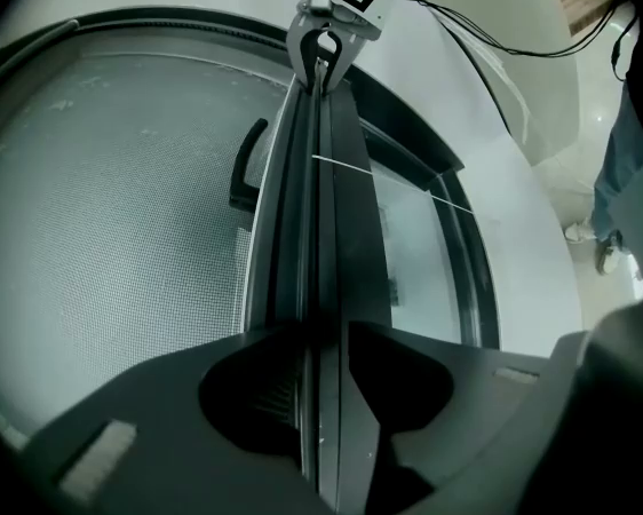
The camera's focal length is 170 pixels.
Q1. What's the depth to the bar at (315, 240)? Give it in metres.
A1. 0.120 meters

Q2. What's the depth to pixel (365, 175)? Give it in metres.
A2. 0.155 meters

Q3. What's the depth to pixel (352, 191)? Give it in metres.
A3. 0.144 meters

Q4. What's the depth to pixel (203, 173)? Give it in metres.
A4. 0.144 meters

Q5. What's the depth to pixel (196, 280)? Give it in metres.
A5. 0.133 meters

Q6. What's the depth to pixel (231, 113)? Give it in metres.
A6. 0.172 meters

